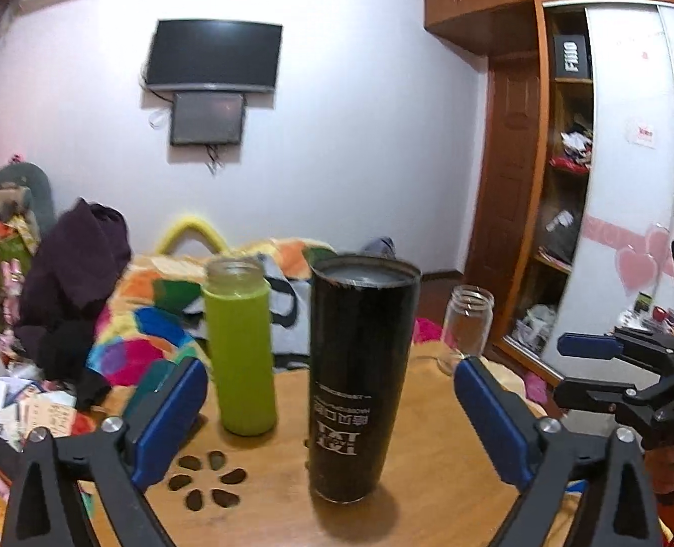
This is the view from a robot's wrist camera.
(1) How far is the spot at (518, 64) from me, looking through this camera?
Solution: 67.2 inches
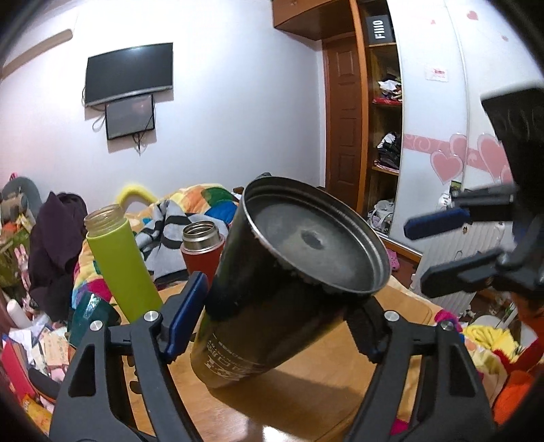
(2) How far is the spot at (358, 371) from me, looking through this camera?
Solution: 6.6 inches
